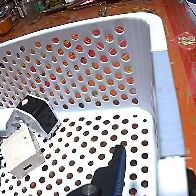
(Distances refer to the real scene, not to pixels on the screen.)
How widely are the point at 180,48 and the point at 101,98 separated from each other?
0.611 ft

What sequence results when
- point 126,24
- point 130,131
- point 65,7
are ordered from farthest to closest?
point 65,7, point 130,131, point 126,24

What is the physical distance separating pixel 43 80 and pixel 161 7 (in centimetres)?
39.3

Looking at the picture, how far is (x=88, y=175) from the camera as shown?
7.94 inches

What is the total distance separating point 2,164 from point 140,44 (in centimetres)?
23.2

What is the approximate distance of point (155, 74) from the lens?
0.346ft

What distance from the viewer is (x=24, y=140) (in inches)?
9.06

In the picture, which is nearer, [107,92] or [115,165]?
[115,165]

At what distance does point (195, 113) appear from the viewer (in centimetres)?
22.4

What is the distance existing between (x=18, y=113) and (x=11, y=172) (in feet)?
0.247

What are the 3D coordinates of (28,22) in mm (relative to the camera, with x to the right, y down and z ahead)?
(-260, -265, 656)

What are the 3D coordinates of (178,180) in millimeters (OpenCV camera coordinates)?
(30, 32, 68)

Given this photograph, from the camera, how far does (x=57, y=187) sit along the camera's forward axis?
199mm

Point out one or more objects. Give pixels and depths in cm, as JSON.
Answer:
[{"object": "white basket", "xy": [167, 84], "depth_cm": 9.7}]

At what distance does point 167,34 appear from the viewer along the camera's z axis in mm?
368

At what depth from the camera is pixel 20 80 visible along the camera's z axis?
0.248 meters

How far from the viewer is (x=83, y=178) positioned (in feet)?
0.652

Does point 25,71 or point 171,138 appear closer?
point 171,138
